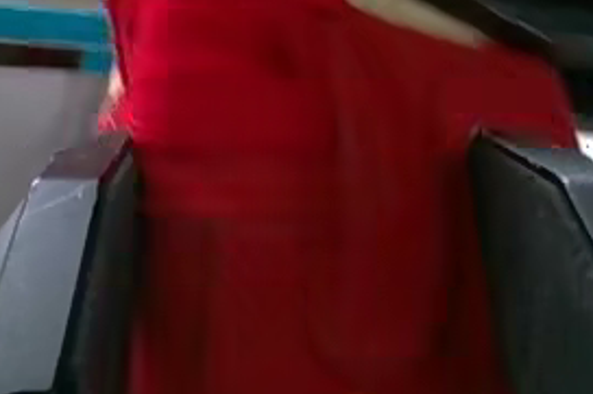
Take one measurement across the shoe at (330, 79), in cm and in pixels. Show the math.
Actual span ≈ 5.1 cm
Endpoints: (113, 105), (527, 56)
Span in the image = √((527 − 113)² + (105 − 56)²) = 417 px
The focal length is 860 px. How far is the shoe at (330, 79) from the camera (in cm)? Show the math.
Depth = focal length × actual span / span in the image = 860 × 5.1 / 417 = 10.5 cm
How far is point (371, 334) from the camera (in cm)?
9.6
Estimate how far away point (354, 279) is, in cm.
9.5
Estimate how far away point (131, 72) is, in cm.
10.0
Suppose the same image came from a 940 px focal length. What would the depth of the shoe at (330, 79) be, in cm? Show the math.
Depth = focal length × actual span / span in the image = 940 × 5.1 / 417 = 11.5 cm
